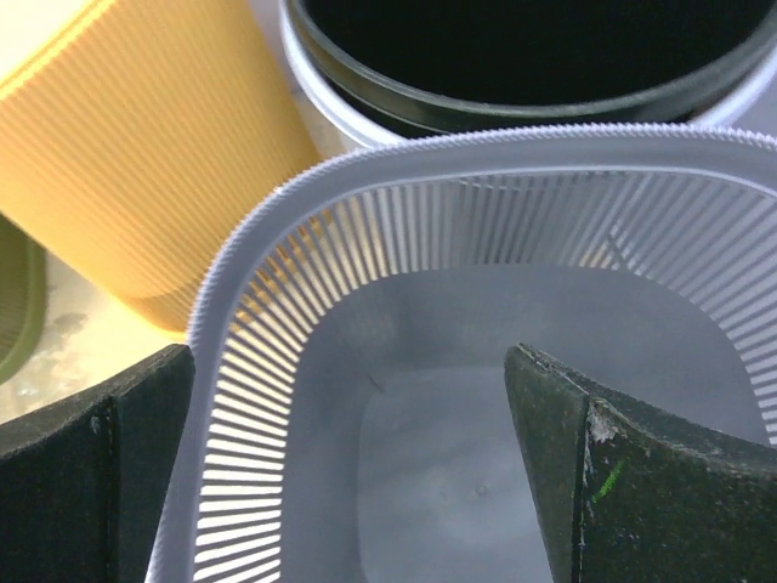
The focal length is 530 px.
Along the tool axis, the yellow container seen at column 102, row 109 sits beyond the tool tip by 164 millimetres.
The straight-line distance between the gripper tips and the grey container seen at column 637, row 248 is 166 millimetres.
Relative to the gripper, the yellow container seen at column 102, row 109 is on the left.
